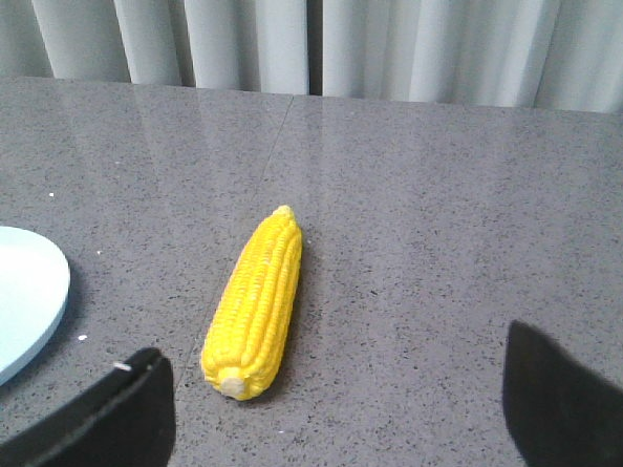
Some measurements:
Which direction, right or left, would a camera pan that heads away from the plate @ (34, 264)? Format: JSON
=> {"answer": "right"}
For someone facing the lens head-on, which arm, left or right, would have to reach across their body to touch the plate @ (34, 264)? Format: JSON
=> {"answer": "left"}
